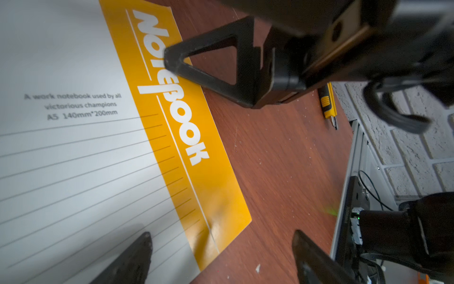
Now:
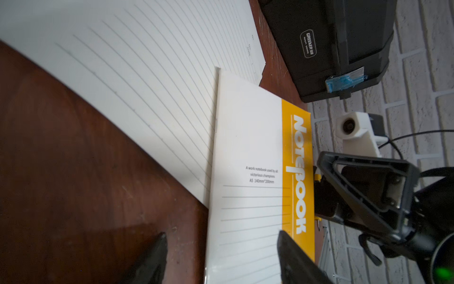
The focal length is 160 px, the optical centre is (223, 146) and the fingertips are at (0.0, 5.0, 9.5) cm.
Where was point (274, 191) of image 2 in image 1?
[123, 124]
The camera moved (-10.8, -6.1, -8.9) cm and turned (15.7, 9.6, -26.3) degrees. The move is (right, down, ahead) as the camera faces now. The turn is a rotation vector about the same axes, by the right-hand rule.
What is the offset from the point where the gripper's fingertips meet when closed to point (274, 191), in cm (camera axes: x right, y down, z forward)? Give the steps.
Match in image 1: (123, 124)
Lens distortion: small
With the camera's turn undone = (123, 124) rotated by (-15.7, -9.6, 26.3) degrees = (100, 115)
Shift in x = 100 - 274 = -174 px
Pixels from centre = 100 - 223 = -123 px
Depth = (focal length * move right - pixels from centre * move ahead) / shift = (160 * (-10.8) - (-123) * (-8.9)) / (-174) = (-1728 - 1094.7) / (-174) = -2822.7 / (-174) = 16.2 cm
Right of the camera ≈ 5.2 cm
Down from the camera ≈ 4.3 cm
From the fingertips = (right, down, depth) - fingertips = (5.2, 4.3, 16.2) - (0.0, 5.0, 9.5) = (5.2, -0.7, 6.7) cm
Between the fingers? no
